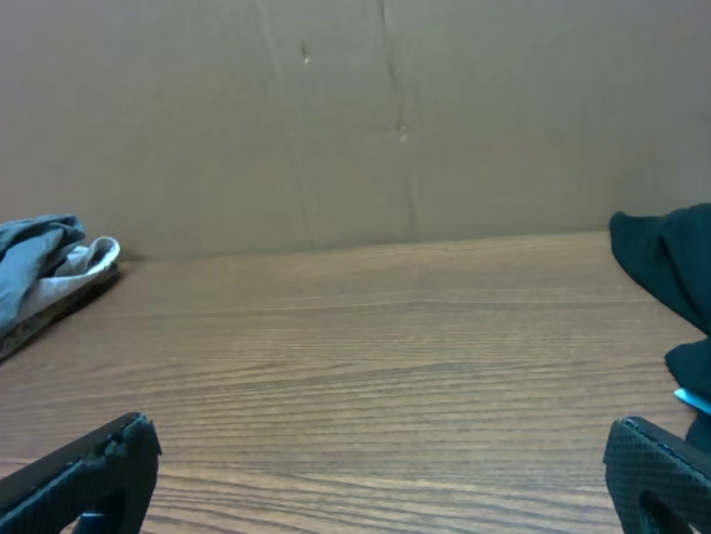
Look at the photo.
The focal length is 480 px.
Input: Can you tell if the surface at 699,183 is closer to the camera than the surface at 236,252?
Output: Yes
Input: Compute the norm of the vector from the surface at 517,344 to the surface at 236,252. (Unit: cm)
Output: 45.5 cm
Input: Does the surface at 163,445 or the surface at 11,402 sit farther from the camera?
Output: The surface at 11,402
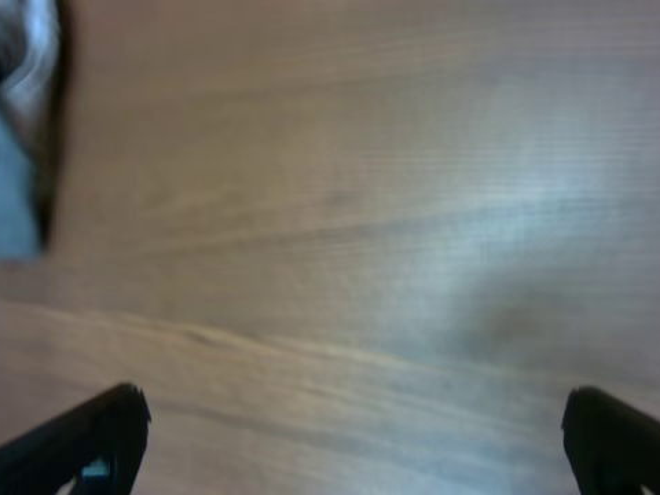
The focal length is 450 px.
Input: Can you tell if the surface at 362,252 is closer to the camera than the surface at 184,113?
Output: Yes
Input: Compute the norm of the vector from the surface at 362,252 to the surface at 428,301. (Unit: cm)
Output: 6.4 cm
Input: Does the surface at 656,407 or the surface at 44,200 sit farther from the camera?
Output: The surface at 44,200
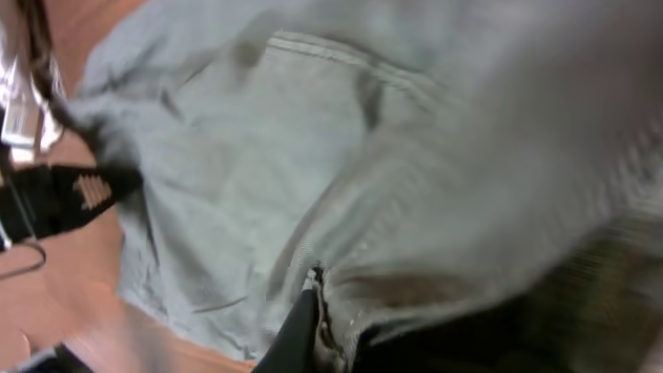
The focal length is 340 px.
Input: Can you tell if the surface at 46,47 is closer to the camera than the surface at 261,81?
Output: No
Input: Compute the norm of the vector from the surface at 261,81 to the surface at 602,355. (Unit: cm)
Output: 24.4 cm
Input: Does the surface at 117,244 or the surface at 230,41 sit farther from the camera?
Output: The surface at 117,244
